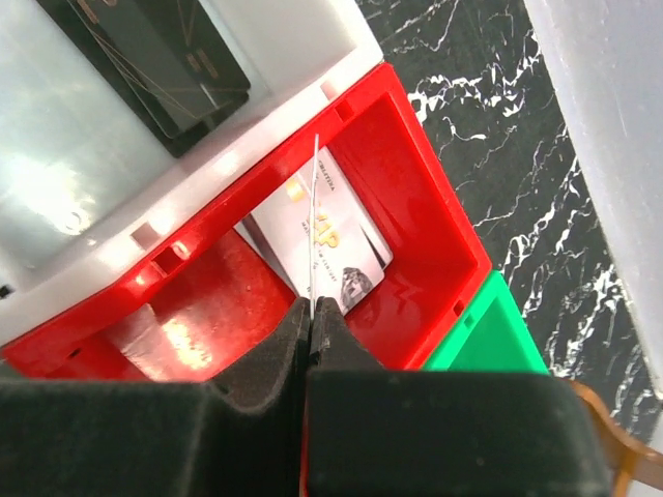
Distance (the surface at column 362, row 68, the surface at column 600, row 433) (m): 0.395
the surface at column 295, row 35 depth from viewpoint (m): 0.192
depth of the surface at column 600, row 433 (m): 0.396
camera range to the surface at column 105, row 210 (m): 0.199
estimated 3D distance, the surface at column 464, row 295 to the surface at column 206, row 223 (m): 0.135
